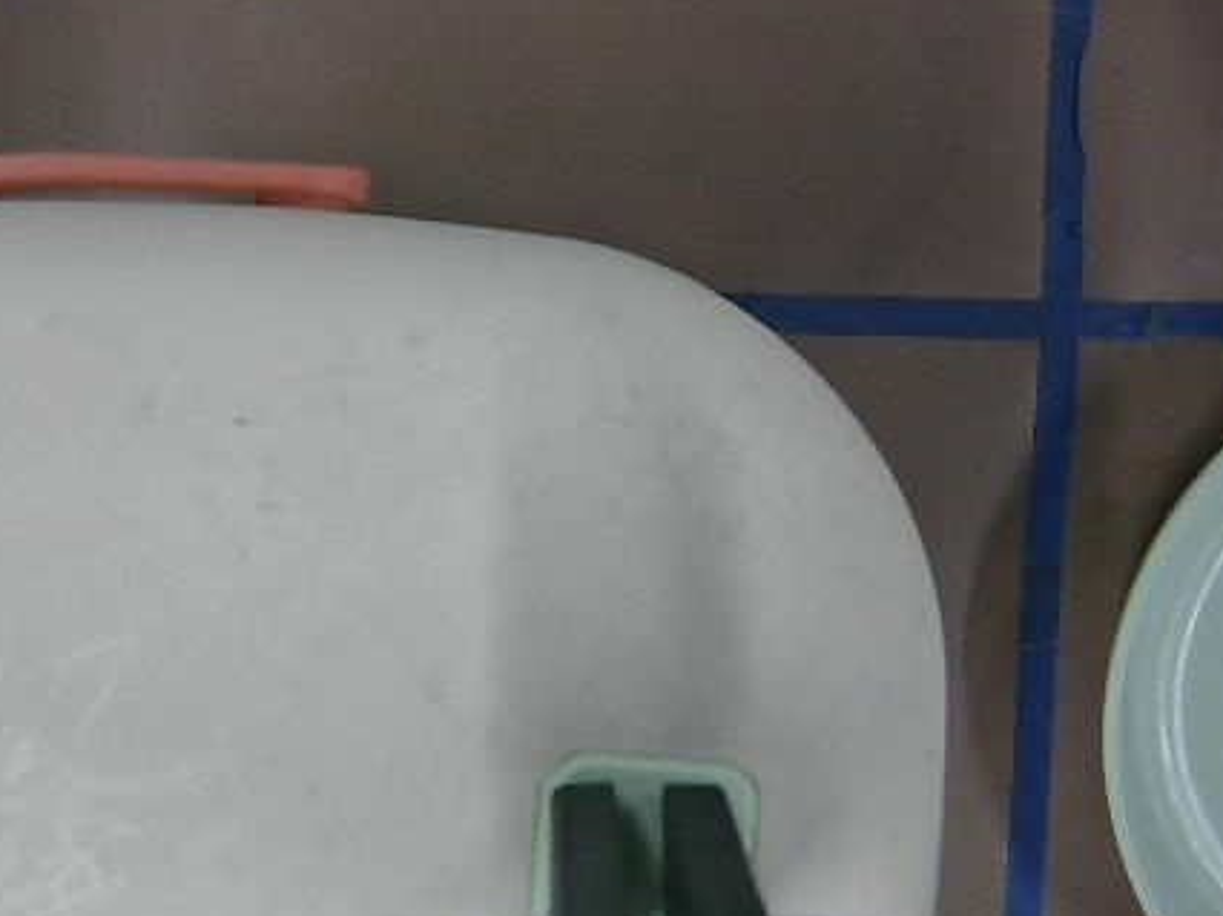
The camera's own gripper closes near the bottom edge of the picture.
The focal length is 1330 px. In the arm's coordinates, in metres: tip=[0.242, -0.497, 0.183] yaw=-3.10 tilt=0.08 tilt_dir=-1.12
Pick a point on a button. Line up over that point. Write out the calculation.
Button: pixel (647, 785)
Where the gripper would land: (609, 590)
Error right in the picture ≈ 0.001 m
Error up in the picture ≈ 0.010 m (measured parallel to the ground, though from here the point appears below the landing spot)
Picture right, in the arm's axes = (cos(yaw), sin(yaw)) = (cos(-3.10), sin(-3.10)) = (-0.999, -0.042)
Picture up, in the arm's axes = (-sin(yaw), cos(yaw)) = (0.042, -0.999)
Move = error right × picture right + error up × picture up = 0.001 × (-0.999, -0.042) + 0.010 × (0.042, -0.999) = (-0.001, -0.010) m
Target = tip + move = (0.242, -0.497) + (-0.001, -0.010) = (0.241, -0.507) m
Length of the move = √((-0.001)² + (-0.010)²) = 0.010 m
Already lined up (within 0.02 m)? 0.010 < 0.02, so yes
